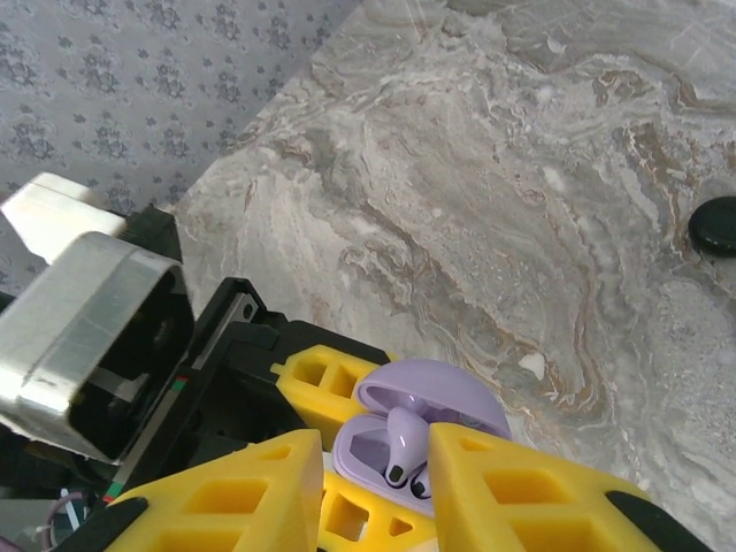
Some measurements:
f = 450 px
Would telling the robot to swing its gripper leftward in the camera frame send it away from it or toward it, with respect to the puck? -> Away from it.
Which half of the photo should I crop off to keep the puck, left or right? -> Left.
